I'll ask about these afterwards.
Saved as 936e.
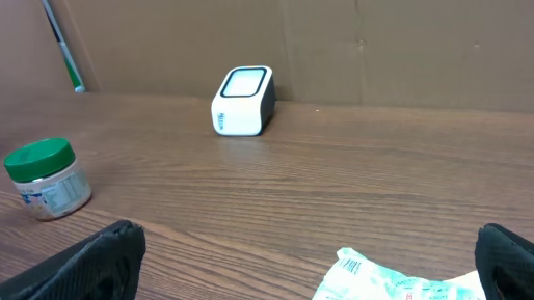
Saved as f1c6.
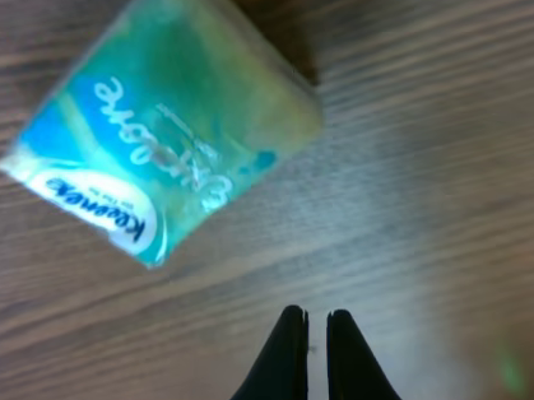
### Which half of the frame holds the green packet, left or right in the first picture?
Right

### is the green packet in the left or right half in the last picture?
Left

